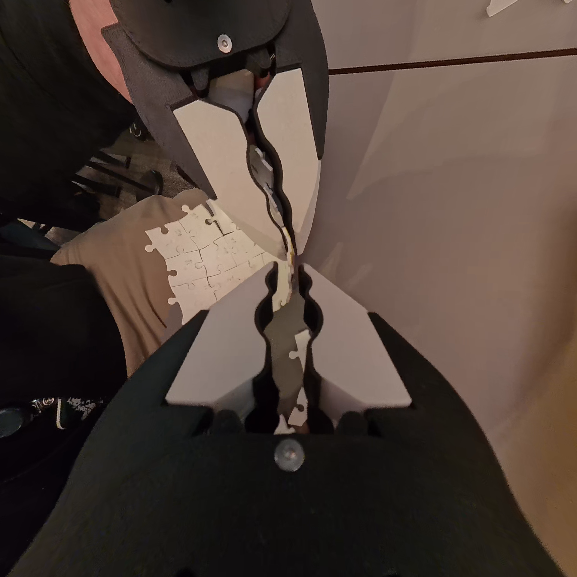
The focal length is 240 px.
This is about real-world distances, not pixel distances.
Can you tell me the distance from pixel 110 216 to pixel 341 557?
2201 mm

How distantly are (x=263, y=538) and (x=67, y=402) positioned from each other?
306mm

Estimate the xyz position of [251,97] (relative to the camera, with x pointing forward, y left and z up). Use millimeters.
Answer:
(127, 19, 100)

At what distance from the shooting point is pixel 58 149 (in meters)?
0.234

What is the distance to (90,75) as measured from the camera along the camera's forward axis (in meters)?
0.181

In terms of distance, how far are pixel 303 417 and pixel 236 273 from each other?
0.122 m

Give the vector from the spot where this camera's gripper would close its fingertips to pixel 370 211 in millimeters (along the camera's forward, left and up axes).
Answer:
(12, -55, 37)

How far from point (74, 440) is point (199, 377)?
0.274 metres

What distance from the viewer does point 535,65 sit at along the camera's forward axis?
127 millimetres

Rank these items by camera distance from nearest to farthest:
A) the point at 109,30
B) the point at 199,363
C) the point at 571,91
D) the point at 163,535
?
the point at 163,535
the point at 199,363
the point at 109,30
the point at 571,91

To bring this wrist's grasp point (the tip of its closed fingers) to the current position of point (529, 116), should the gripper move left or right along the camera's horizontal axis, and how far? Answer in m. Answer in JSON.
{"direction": "right", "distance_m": 0.126}

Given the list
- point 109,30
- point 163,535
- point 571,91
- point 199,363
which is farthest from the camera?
point 571,91

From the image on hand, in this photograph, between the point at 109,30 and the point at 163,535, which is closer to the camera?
the point at 163,535

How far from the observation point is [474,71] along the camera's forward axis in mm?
141

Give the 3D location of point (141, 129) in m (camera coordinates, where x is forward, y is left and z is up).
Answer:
(1.469, 0.889, 0.967)

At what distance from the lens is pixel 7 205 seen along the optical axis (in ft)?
0.901

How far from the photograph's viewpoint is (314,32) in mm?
111

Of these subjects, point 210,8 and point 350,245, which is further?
point 350,245

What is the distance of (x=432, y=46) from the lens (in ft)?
0.535

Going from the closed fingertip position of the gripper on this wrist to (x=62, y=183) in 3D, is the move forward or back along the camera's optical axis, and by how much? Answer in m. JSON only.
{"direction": "forward", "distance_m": 0.132}

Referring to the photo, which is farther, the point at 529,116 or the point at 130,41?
the point at 529,116

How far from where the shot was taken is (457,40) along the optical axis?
0.513ft

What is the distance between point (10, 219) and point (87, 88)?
25.6 centimetres

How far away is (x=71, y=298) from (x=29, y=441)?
5.76 inches

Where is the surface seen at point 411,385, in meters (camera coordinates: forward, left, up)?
(0.068, -0.035, -0.027)

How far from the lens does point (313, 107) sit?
0.400 ft

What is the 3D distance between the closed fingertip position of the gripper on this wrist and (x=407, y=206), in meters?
0.083
